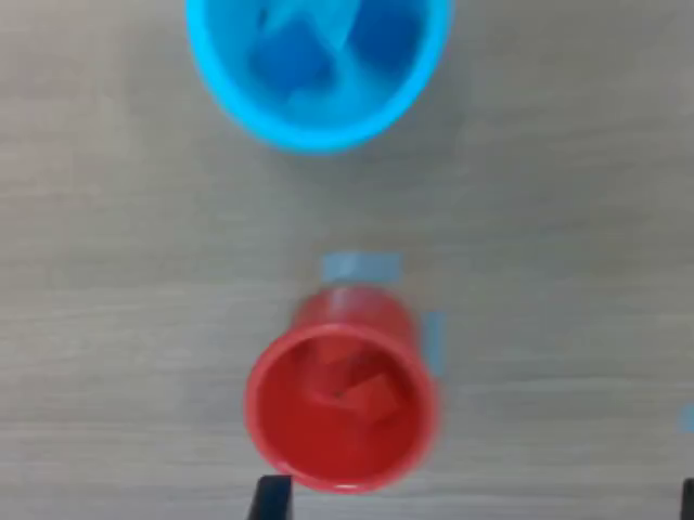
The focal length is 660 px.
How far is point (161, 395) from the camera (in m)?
0.411
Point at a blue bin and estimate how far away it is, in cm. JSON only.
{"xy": [317, 75], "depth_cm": 32.0}
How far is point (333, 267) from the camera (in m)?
0.370
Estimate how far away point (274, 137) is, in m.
0.270
